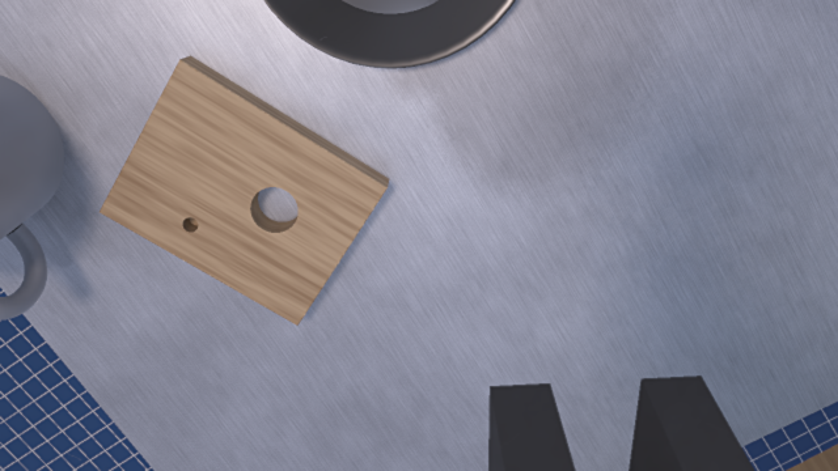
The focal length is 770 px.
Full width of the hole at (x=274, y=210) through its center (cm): 2.3
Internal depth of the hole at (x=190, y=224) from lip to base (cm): 1.1
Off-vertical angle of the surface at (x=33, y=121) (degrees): 4
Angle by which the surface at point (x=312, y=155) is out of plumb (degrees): 90
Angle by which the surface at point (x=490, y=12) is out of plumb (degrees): 71
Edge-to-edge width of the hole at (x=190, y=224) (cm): 0.8
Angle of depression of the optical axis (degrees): 71
